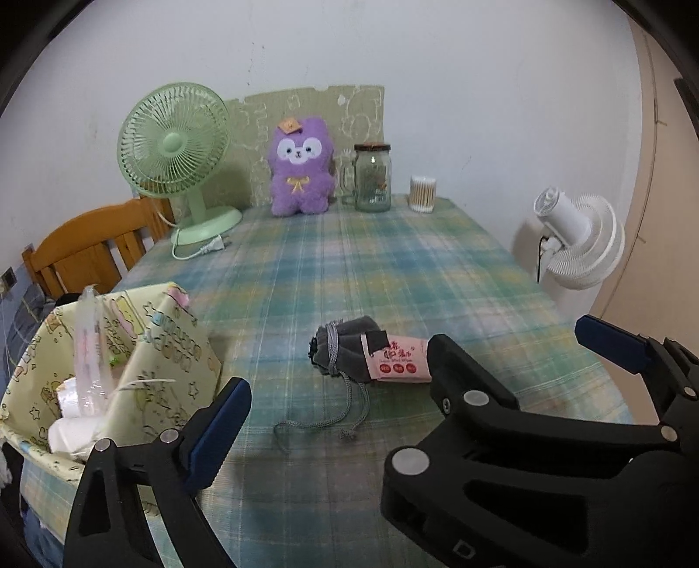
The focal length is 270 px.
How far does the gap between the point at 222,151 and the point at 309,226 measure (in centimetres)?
22.4

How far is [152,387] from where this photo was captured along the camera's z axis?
0.115 metres

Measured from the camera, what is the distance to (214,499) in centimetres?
13.2

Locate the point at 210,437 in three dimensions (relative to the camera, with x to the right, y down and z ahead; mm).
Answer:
(-46, 43, 71)

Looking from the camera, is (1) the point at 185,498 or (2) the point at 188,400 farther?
(2) the point at 188,400

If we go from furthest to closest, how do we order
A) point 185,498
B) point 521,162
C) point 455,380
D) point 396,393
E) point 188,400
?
1. point 521,162
2. point 396,393
3. point 188,400
4. point 455,380
5. point 185,498

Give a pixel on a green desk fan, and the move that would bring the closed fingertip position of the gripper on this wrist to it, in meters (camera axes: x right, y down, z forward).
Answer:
[175,144], offset (-0.286, -0.295, 0.176)

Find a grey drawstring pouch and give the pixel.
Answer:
(345,354)

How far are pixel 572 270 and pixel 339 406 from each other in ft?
2.177

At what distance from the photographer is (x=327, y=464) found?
0.528 feet

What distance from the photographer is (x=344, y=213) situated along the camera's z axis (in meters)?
0.520

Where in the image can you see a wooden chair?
(88,249)

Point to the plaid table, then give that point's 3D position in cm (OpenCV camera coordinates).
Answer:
(393, 271), at (5.4, -4.4, 34.3)

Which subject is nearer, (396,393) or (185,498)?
(185,498)

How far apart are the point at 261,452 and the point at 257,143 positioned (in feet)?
1.984

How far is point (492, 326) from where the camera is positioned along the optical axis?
0.258m

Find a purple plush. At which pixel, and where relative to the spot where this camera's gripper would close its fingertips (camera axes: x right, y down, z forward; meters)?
(299, 171), offset (-0.102, -0.297, 0.342)

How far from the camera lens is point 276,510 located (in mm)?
132

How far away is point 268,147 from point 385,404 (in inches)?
22.93

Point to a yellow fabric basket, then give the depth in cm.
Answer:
[175,350], 14.8 cm

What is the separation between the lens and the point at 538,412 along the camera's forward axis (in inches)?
6.86

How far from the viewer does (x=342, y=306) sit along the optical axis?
0.960 feet

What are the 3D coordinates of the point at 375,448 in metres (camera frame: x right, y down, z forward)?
(0.016, 0.100, 0.170)
